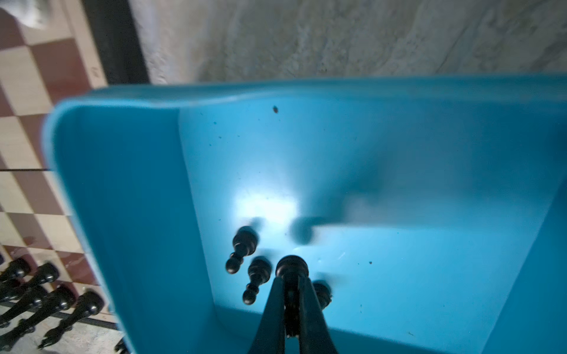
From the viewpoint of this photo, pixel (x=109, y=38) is 9.2 centimeters away.
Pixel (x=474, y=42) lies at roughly 7.8 centimeters from the camera.
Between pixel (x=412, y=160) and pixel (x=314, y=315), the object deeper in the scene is pixel (x=412, y=160).
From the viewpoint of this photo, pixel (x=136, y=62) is 10.3 centimeters away.
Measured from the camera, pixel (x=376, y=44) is 8.5 centimeters away.
